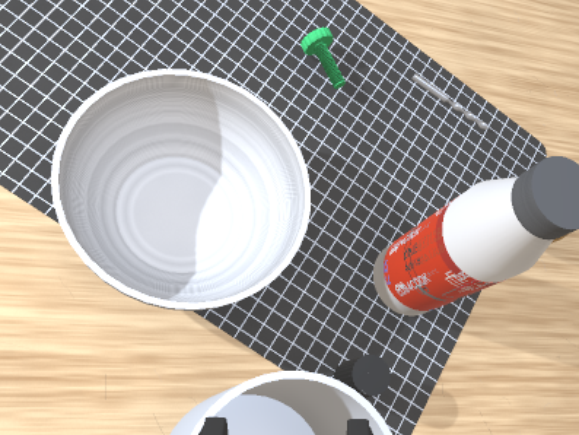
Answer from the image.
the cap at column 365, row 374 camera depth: 30.2 cm
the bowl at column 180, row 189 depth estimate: 33.6 cm
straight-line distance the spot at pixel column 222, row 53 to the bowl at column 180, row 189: 9.1 cm
